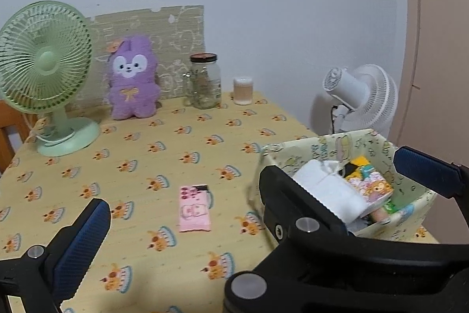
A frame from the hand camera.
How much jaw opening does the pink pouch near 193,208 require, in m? around 0.042 metres
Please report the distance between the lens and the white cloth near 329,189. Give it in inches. around 8.8 inches
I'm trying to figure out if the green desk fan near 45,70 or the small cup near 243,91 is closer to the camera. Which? the green desk fan
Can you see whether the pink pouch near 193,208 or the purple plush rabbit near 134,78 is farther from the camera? the purple plush rabbit
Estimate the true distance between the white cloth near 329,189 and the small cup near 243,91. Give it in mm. around 469 millimetres
